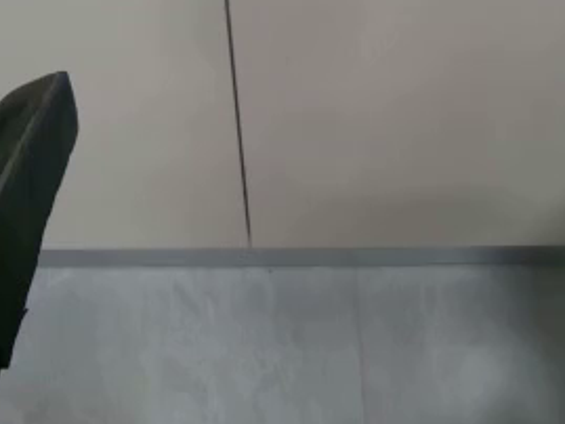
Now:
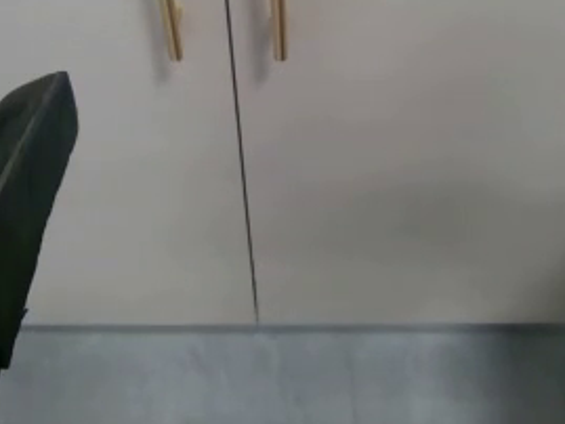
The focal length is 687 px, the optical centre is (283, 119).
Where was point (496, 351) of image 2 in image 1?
[519, 285]
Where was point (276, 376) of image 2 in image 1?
[271, 315]
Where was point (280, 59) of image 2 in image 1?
out of view
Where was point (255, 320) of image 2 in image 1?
[247, 243]
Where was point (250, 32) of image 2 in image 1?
out of view
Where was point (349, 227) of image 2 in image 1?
[356, 115]
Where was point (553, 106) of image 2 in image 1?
out of view
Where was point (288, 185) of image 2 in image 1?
[284, 55]
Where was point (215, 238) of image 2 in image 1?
[198, 130]
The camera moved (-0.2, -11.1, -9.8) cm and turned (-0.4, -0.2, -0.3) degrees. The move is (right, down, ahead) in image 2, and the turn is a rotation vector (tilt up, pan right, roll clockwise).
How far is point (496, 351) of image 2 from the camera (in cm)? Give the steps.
Same point in image 1: (519, 285)
Lens distortion: small
Without the rotation = (519, 285) rotated by (0.4, 0.2, 0.3) degrees = (520, 281)
Parallax in y = 281 - 351 = -70 px
Pixels from centre = 281 - 119 = 162 px
Depth = (focal length · move down - pixels from centre · move ahead) / parallax = (687 · (-11.1) - 162 · (-9.8)) / (-70) = (-7625.7 - (-1587.6)) / (-70) = -6038.1 / (-70) = 86.3 cm
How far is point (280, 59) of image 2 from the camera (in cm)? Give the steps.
Same point in image 1: out of view, so can't triangulate
Depth ≈ 50.7 cm
